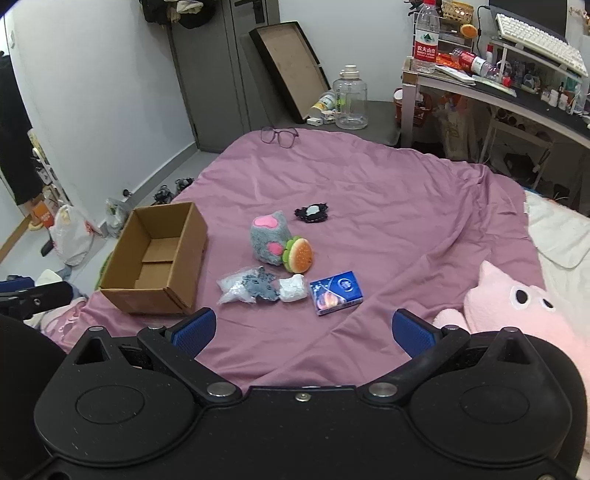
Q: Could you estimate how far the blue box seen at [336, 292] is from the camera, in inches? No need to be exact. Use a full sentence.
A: The distance between the lens and the blue box seen at [336, 292] is 16 inches.
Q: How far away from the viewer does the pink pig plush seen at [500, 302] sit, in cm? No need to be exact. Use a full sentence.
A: The range from the camera to the pink pig plush seen at [500, 302] is 32 centimeters.
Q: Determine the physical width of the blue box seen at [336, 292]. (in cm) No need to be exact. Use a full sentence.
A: Side to side, the width of the blue box seen at [336, 292] is about 7 centimeters.
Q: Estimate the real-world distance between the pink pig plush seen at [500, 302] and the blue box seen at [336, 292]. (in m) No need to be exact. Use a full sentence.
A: The pink pig plush seen at [500, 302] and the blue box seen at [336, 292] are 0.25 meters apart.
